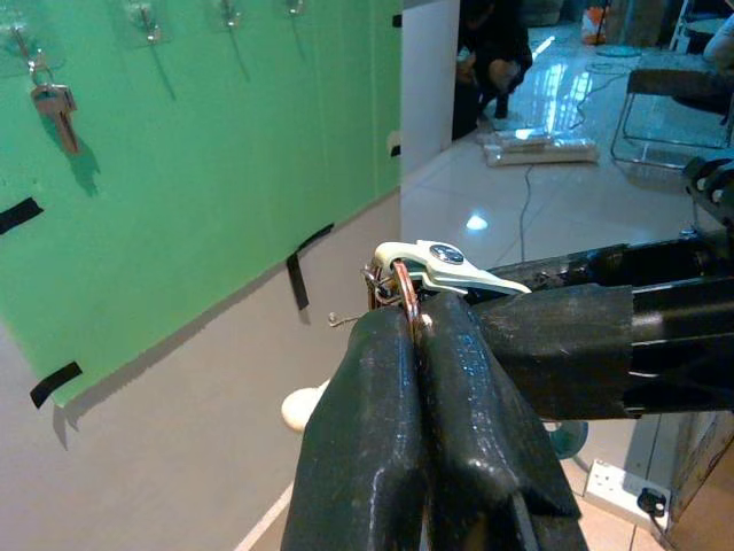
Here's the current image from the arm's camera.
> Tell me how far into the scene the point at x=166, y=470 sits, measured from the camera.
The camera is 56.1 centimeters from the point at x=166, y=470.
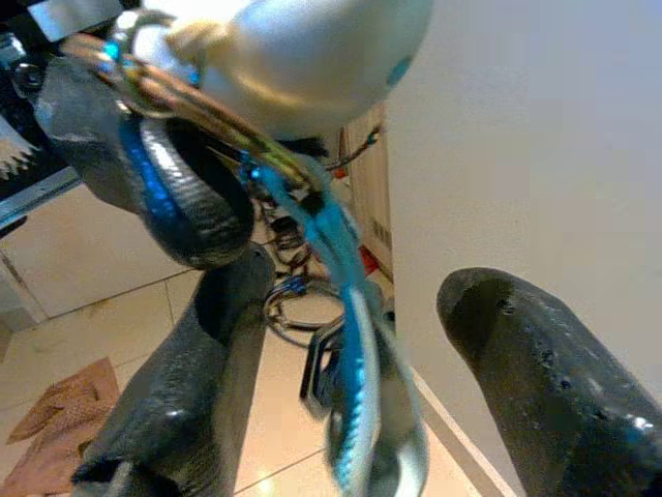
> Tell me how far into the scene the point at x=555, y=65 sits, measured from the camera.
The camera is 38.6 centimeters from the point at x=555, y=65.
